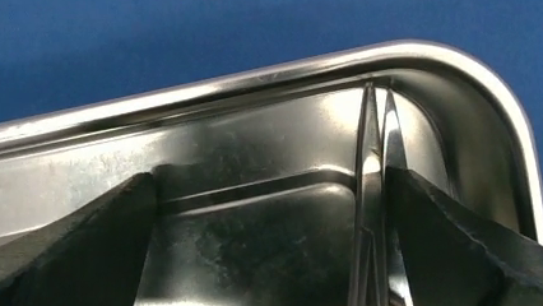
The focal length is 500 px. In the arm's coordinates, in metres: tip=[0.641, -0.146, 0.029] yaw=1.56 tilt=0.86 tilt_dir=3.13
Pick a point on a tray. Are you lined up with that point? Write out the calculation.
Tray: at (270, 160)
Going straight down, the gripper lands at: (276, 176)
Error right in the picture ≈ -0.001 m
Error up in the picture ≈ 0.005 m
Picture right, in the arm's axes = (cos(yaw), sin(yaw)) = (cos(1.56), sin(1.56)) = (0.011, 1.000)
Picture up, in the arm's axes = (-sin(yaw), cos(yaw)) = (-1.000, 0.011)
Move = error right × picture right + error up × picture up = -0.001 × (0.011, 1.000) + 0.005 × (-1.000, 0.011) = (-0.005, -0.001) m
New position = tip + move = (0.641, -0.146) + (-0.005, -0.001) = (0.636, -0.147) m
Distance to move = √((-0.005)² + (-0.001)²) = 0.005 m
Lined up (within 0.02 m)? 0.005 < 0.02, so yes
